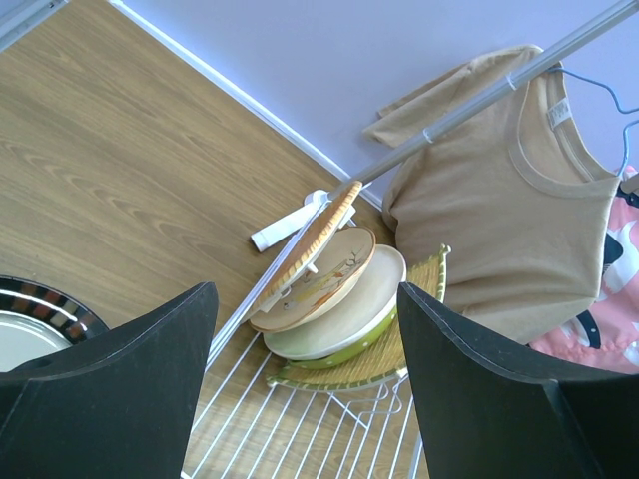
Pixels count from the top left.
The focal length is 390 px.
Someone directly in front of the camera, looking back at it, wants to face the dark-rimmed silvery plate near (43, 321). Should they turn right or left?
Right.
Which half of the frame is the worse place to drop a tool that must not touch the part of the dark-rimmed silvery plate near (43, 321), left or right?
Left.
